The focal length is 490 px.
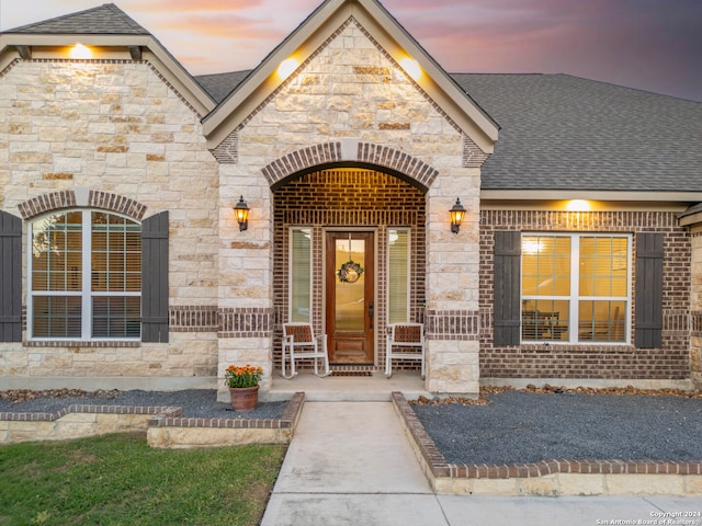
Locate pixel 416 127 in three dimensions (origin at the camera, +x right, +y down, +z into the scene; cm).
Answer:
(97, -202, 726)

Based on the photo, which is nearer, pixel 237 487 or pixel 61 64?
pixel 237 487

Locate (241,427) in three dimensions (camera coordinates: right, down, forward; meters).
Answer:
(-1.27, 1.92, 5.68)

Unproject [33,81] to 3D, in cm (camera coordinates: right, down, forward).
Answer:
(-534, -305, 820)

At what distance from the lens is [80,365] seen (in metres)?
8.18

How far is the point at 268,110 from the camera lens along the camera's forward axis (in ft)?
23.6

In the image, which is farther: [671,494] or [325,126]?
[325,126]

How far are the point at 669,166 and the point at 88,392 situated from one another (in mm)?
10922

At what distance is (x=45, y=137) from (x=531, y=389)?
30.3 ft

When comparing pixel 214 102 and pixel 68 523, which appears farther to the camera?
pixel 214 102

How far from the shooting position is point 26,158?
8172 millimetres

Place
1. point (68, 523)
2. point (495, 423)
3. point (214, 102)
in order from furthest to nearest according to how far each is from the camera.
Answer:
point (214, 102) → point (495, 423) → point (68, 523)

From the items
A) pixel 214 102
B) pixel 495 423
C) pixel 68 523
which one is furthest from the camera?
pixel 214 102

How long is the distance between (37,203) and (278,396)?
5.19m

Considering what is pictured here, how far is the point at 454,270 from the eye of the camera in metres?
7.27

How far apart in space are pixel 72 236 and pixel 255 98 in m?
4.01

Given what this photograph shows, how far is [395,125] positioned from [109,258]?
5268 millimetres

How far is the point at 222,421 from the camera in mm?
5723

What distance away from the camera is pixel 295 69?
7.21m

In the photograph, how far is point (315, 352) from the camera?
820 centimetres

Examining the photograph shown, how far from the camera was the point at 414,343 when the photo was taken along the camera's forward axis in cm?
850

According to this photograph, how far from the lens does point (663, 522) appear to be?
4.01 m

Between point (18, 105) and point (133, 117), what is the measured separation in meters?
1.92
